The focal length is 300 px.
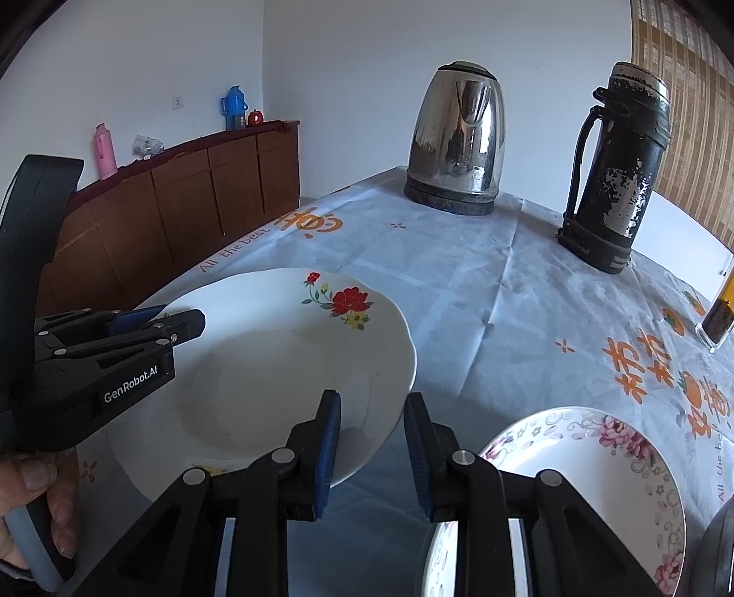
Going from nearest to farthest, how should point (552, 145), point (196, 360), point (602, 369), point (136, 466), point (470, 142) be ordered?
point (136, 466) < point (196, 360) < point (602, 369) < point (470, 142) < point (552, 145)

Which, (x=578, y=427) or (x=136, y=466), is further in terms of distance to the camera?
(x=578, y=427)

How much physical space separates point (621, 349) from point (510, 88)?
1571 millimetres

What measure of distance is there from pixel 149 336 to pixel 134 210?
1674 mm

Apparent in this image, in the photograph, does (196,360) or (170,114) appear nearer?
(196,360)

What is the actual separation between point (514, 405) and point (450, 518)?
0.454ft

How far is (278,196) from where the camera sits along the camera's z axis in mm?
2164

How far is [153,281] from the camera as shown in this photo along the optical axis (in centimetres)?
146.3

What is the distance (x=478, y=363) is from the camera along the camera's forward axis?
0.201 m

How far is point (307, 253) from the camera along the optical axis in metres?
0.307

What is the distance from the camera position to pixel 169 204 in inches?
54.76

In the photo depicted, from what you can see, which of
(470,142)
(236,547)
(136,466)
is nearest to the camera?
(236,547)

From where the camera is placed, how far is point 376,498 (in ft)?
0.414

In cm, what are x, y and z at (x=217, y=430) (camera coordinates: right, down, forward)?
(-8.0, 6.9, 13.2)

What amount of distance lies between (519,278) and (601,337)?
0.368 feet

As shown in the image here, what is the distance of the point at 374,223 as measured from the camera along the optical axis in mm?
373

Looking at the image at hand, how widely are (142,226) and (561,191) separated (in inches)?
91.06

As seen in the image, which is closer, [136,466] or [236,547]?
[236,547]

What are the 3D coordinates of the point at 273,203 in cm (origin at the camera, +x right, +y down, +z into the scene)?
(-71.9, -74.6, 214.3)

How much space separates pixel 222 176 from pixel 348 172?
2.888 feet

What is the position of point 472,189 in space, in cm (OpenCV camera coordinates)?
(16.1, -16.9, 41.5)

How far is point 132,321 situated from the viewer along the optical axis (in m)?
0.147

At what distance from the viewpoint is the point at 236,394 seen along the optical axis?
6.04 inches
